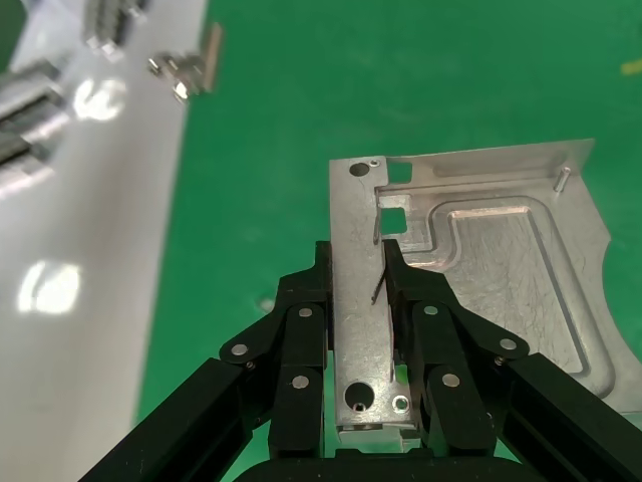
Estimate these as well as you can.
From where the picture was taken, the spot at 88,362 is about 41.9 cm away.
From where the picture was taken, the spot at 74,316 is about 44.7 cm away.
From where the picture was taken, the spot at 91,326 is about 43.5 cm away.
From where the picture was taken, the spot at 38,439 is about 40.3 cm away.
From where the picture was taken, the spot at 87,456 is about 37.9 cm away.
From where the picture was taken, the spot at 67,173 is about 54.1 cm away.
